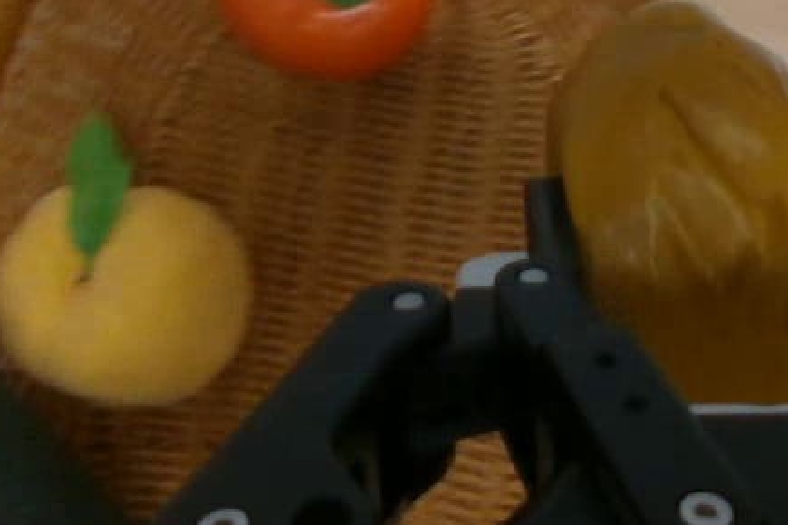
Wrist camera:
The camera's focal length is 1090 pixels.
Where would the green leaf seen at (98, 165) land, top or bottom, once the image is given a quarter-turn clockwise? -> Top
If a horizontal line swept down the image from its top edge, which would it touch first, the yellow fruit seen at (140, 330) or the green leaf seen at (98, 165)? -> The green leaf
